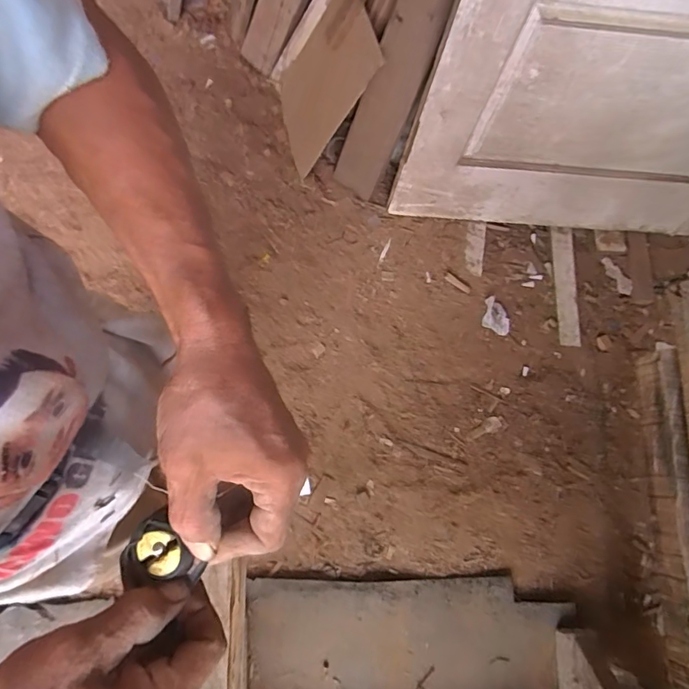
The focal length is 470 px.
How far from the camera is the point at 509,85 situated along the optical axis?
3.450 ft

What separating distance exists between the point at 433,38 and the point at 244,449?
1.097 m

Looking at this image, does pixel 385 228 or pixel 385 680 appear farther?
pixel 385 228

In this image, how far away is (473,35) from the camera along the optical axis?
37.54 inches

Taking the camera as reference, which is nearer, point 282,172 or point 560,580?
point 560,580

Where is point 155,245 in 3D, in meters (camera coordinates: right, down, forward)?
(-0.104, -0.054, 0.255)

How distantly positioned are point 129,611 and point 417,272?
1.228 m

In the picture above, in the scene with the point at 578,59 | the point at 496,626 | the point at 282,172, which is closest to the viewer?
the point at 578,59

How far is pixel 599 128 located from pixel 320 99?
0.686 metres

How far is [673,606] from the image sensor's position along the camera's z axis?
1.519 feet

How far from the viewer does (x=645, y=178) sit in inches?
48.72

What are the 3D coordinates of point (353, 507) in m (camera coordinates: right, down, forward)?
(0.018, 0.412, 1.174)

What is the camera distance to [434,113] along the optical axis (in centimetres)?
112.0

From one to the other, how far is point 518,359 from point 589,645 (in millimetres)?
684

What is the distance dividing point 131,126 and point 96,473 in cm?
26.6

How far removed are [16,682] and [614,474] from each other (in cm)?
137.1

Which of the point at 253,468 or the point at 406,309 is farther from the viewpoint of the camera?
the point at 406,309

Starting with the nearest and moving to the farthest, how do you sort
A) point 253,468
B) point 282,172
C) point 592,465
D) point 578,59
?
point 253,468
point 578,59
point 592,465
point 282,172

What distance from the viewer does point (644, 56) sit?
0.985m

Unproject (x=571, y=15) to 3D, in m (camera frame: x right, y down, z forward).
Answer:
(0.396, -0.581, 0.918)

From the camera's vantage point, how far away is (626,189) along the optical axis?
4.159 feet

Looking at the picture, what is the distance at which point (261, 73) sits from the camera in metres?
1.457

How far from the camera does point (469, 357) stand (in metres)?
1.317
